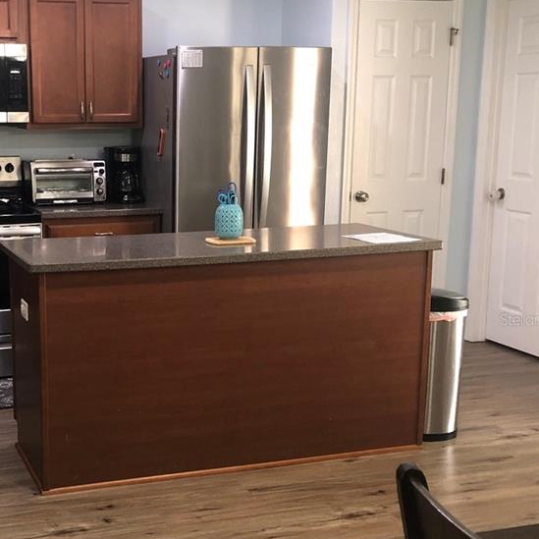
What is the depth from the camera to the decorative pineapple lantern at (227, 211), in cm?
405.2
